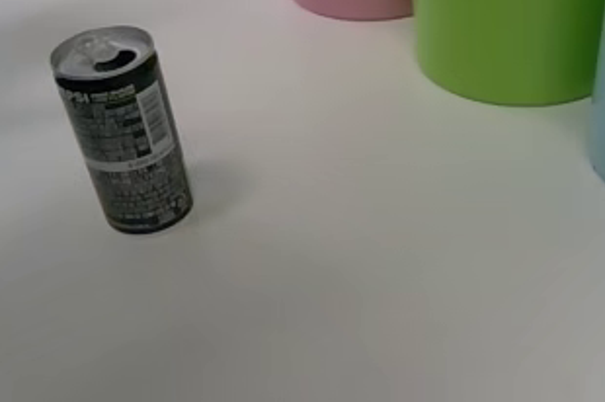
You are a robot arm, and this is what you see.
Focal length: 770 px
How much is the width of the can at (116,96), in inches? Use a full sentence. The estimated width of the can at (116,96) is 1.8 inches.
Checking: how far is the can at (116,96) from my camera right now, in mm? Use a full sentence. The camera is separated from the can at (116,96) by 363 millimeters.
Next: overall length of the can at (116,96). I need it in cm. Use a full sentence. The real-world length of the can at (116,96) comes to approximately 10.7 centimeters.
